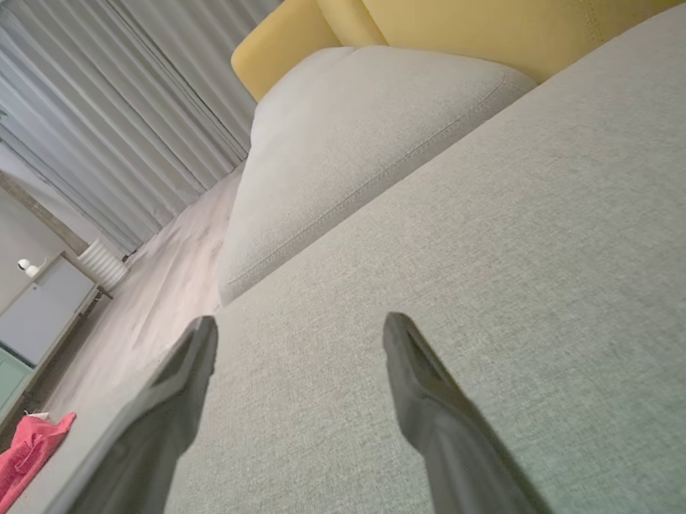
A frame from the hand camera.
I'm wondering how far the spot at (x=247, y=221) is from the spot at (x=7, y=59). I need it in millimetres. about 3800 millimetres
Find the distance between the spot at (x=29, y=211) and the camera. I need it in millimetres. about 2947 millimetres
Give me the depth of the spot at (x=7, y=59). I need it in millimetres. about 3110 millimetres
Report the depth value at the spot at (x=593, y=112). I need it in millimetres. about 307 millimetres
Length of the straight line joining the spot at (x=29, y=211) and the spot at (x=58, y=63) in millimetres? about 1230 millimetres
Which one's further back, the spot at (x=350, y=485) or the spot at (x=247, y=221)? the spot at (x=247, y=221)
